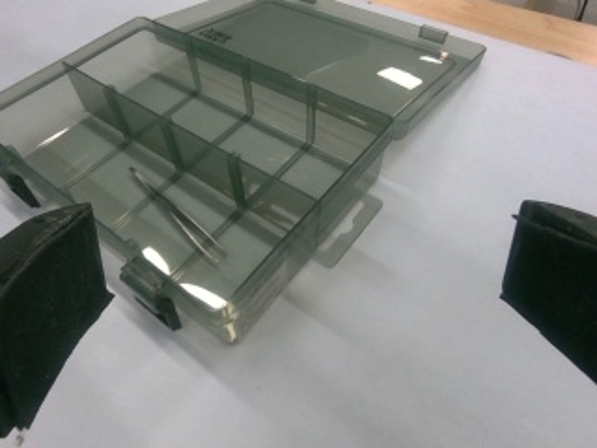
Which object has the greater depth, the box at [204, 159] or point [252, 389]?
box at [204, 159]
Say the depth of point [452, 140]. Answer in inches.
9.9
What's the range from the camera to point [181, 182] in inches?
9.1
